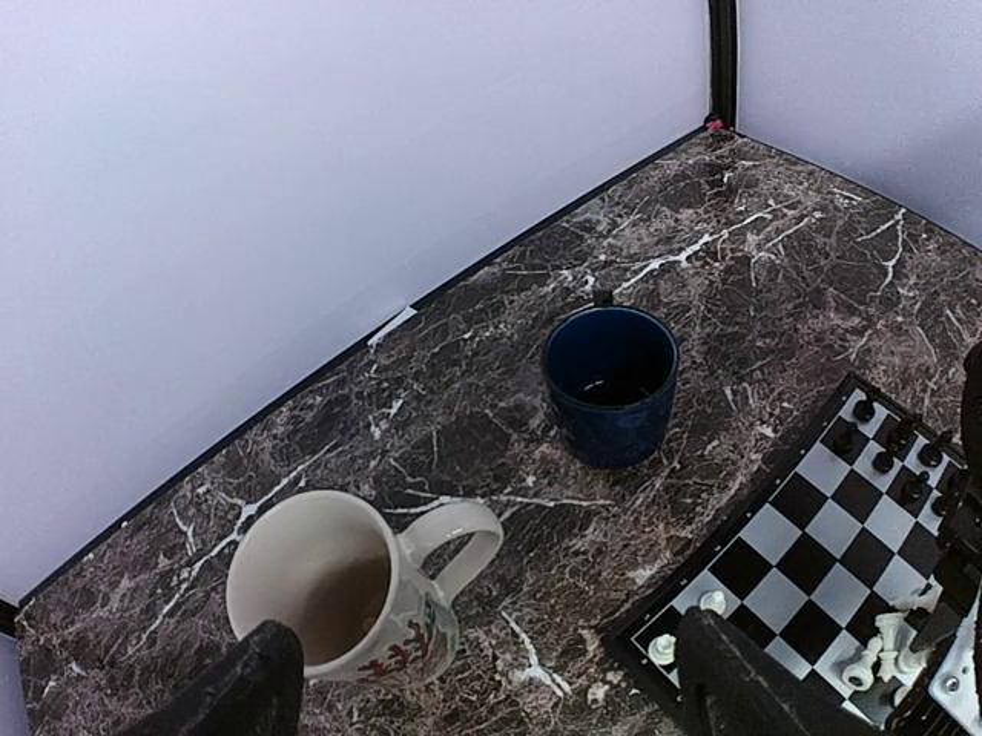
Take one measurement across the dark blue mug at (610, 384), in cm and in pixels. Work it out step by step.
Physical size ≈ 11.4 cm
Edge pixels: (610, 304), (610, 468)
Apparent size = 468 - 304 = 164 px
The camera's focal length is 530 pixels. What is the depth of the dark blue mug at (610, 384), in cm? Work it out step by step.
Distance = focal length · physical size / apparent size = 530 · 11.4 / 164 = 36.8 cm
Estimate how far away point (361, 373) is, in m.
0.49
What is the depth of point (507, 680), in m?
0.29
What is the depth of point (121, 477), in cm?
44.0
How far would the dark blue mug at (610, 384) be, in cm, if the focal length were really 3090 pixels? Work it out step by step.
Distance = focal length · physical size / apparent size = 3090 · 11.4 / 164 = 214.8 cm
